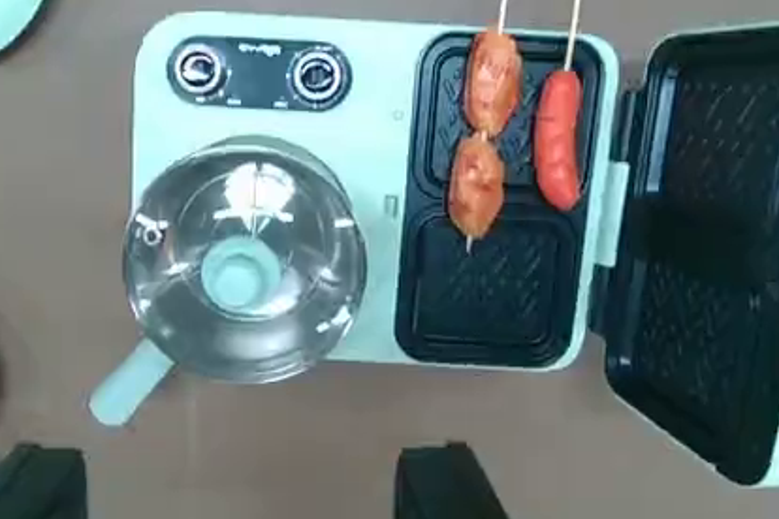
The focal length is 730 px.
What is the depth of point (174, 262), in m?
0.46
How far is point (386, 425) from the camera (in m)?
0.64
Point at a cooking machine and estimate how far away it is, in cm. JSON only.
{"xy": [381, 204], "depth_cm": 55.2}
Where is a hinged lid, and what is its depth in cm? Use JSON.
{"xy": [738, 269], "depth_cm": 42.1}
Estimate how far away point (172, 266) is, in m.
0.46
